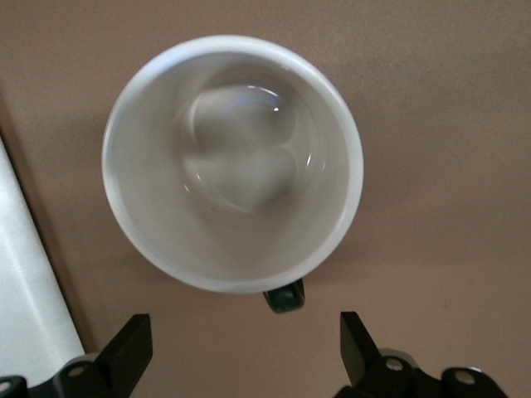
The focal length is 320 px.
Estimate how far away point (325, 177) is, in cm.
16.6
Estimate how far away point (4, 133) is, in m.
0.200
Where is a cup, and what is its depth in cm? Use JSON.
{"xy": [233, 157], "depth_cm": 19.9}
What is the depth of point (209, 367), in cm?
25.0
